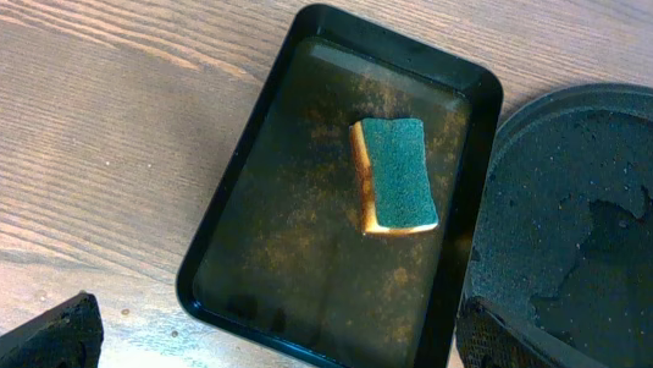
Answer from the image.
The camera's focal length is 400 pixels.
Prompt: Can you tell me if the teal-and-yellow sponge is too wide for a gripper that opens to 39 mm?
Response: yes

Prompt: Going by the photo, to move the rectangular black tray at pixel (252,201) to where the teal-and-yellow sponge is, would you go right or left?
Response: right

